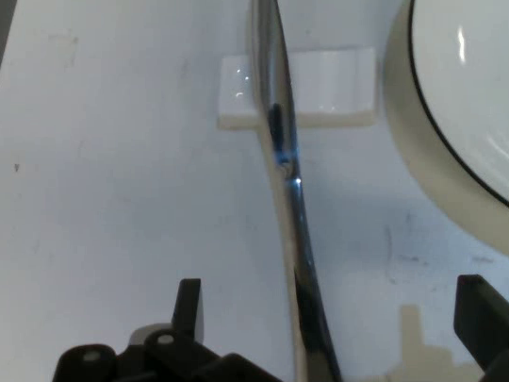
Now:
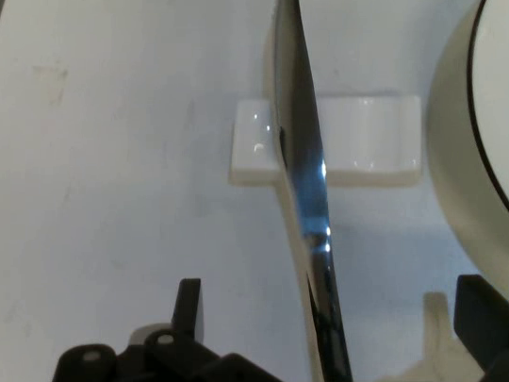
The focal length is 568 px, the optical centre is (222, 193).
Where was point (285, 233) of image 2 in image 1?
[263, 168]
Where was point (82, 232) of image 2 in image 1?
[94, 174]
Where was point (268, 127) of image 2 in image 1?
[247, 78]
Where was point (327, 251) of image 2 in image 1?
[297, 180]
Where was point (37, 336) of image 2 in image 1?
[59, 260]
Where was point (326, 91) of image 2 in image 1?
[297, 47]
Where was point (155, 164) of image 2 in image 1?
[155, 115]
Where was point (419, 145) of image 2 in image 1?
[374, 90]
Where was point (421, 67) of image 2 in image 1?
[378, 25]
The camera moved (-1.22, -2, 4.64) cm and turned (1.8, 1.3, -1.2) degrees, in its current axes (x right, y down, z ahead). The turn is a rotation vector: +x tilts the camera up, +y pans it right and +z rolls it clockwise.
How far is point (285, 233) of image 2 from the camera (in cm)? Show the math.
Same point in image 1: (263, 168)
Lens distortion: small
Without the rotation = (263, 168) rotated by (-1.8, -1.3, 1.2) degrees = (250, 187)
Shift in y = 187 - 233 = -46 px
Pixels from centre = 187 - 193 = -6 px
Depth = (focal length * move down - pixels from centre * move ahead) / shift = (568 * (-2) - (-6) * 4.64) / (-46) = (-1136 - (-27.84)) / (-46) = -1108.16 / (-46) = 24.1 cm
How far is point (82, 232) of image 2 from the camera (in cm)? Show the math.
Same point in image 1: (94, 174)
Lens distortion: small
Without the rotation = (94, 174) rotated by (-1.8, -1.3, 1.2) degrees = (81, 189)
Shift in y = 189 - 232 = -43 px
Pixels from centre = 189 - 193 = -4 px
Depth = (focal length * move down - pixels from centre * move ahead) / shift = (568 * (-2) - (-4) * 4.64) / (-43) = (-1136 - (-18.56)) / (-43) = -1117.44 / (-43) = 26.0 cm
